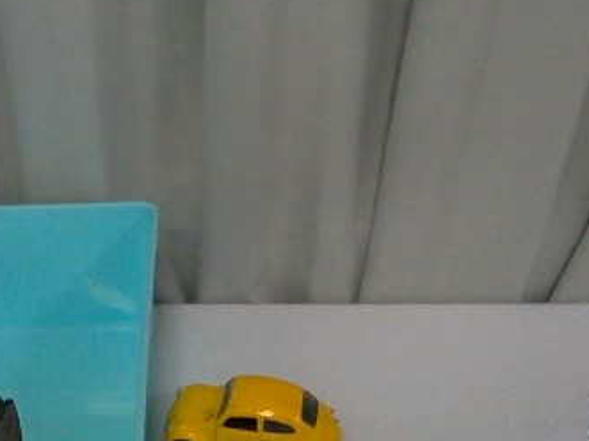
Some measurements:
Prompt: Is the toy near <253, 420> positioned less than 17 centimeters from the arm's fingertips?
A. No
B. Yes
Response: A

